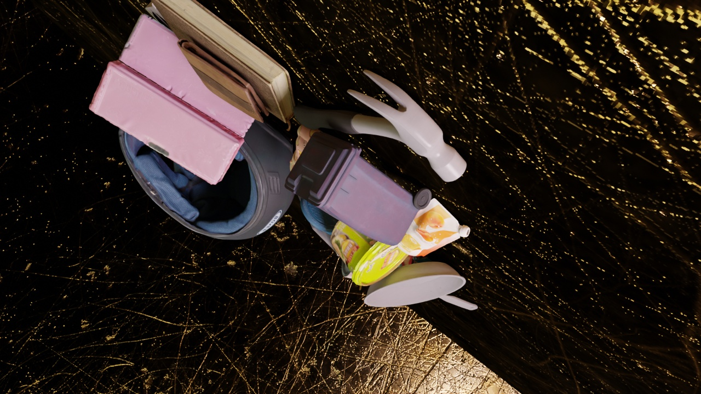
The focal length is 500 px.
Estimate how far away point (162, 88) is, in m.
0.764
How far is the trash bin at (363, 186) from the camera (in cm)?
62.6
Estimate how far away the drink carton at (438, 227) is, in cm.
71.0
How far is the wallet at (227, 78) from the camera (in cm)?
67.9
